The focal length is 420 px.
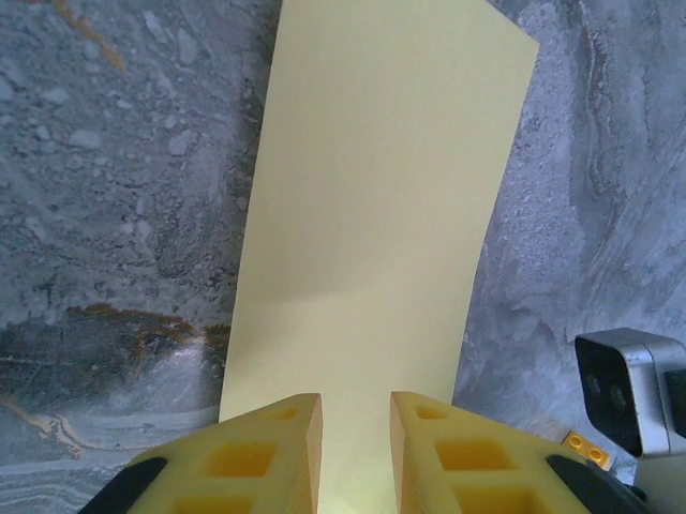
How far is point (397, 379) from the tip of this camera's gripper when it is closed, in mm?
64

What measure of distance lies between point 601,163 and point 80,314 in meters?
0.22

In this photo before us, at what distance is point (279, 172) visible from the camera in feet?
0.31

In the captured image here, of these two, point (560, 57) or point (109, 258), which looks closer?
point (109, 258)

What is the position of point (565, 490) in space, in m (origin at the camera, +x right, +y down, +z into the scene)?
(0.028, 0.030, 0.054)

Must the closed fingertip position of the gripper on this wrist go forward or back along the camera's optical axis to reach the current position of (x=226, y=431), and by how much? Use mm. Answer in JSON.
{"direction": "back", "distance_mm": 21}

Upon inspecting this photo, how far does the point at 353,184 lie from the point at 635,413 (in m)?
0.13

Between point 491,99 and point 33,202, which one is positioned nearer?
point 33,202

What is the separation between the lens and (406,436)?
2.73 inches

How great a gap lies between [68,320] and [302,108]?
0.211 feet

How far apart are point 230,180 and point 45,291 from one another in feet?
0.13

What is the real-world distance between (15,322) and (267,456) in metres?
0.05

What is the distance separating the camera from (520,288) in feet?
0.64

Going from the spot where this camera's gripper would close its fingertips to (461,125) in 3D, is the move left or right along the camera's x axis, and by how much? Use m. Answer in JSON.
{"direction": "right", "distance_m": 0.033}

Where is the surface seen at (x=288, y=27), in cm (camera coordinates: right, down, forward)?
(-1.2, -4.7, 8.5)

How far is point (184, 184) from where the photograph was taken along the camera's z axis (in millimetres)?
84

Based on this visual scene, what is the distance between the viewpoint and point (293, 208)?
10.1 cm

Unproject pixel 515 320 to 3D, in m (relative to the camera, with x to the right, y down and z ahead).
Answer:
(0.082, 0.031, 0.205)

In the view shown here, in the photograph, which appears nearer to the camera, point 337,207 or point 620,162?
point 337,207

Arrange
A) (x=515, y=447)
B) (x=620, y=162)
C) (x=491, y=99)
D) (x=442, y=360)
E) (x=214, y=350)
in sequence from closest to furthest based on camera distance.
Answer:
(x=515, y=447), (x=214, y=350), (x=491, y=99), (x=442, y=360), (x=620, y=162)

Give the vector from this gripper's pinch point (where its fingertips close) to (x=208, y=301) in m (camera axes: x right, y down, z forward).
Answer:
(-0.033, -0.025, 0.004)

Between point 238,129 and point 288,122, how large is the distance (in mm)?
12

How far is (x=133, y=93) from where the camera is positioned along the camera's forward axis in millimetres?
73

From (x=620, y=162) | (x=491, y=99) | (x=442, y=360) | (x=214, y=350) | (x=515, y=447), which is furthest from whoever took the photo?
(x=620, y=162)

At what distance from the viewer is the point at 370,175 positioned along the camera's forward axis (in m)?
0.11

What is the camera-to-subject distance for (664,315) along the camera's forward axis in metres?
0.43

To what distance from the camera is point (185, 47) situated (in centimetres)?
7.5
